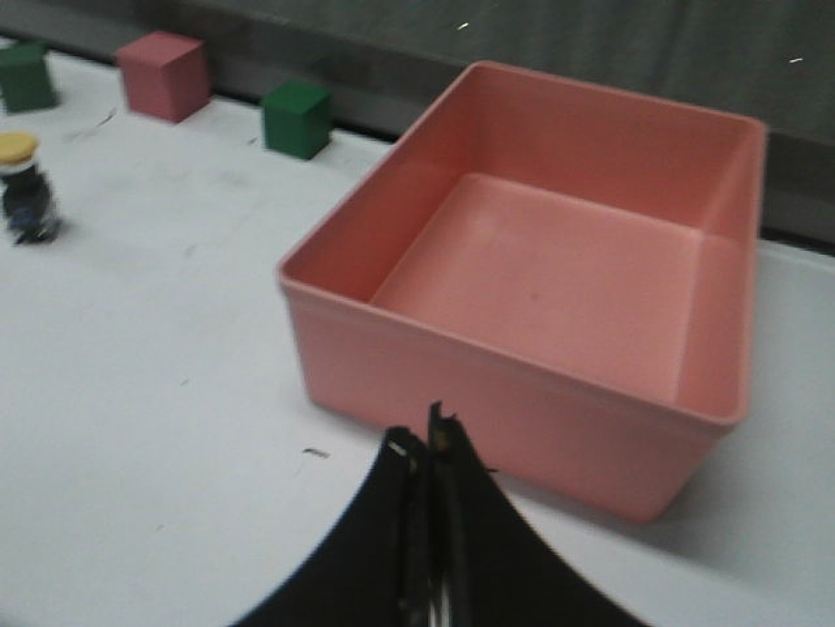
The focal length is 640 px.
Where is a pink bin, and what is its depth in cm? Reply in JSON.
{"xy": [538, 268], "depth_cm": 50.5}
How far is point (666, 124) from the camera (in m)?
0.507
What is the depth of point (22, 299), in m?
0.458
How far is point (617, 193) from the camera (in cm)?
55.8
